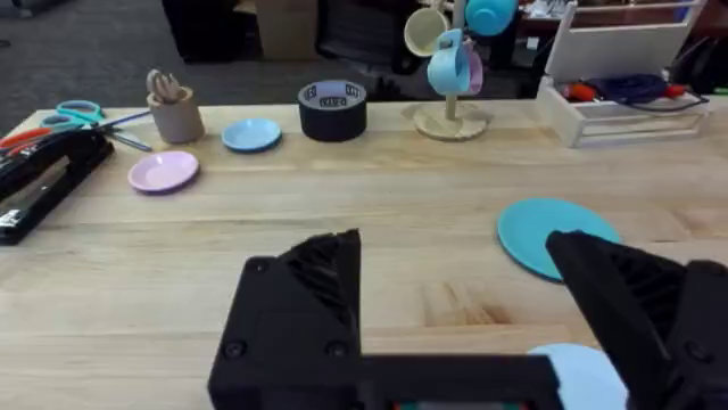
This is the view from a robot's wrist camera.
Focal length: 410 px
### What is the depth value of the black tape roll seen at (331, 111) (centimeters)? Tell me briefly.
Around 53.3 centimeters.

### What's the 3D distance the black tape roll seen at (331, 111) to the surface at (171, 354) (centimeters)? Tell me briefly.
~33.6 centimeters

### Camera distance of the surface at (521, 132) (centimeters)? Tell me briefly.
The camera is 57.3 centimeters from the surface at (521, 132).

### am i right that the surface at (81, 79) is further from camera than the surface at (171, 354)
Reply YES or NO.
YES

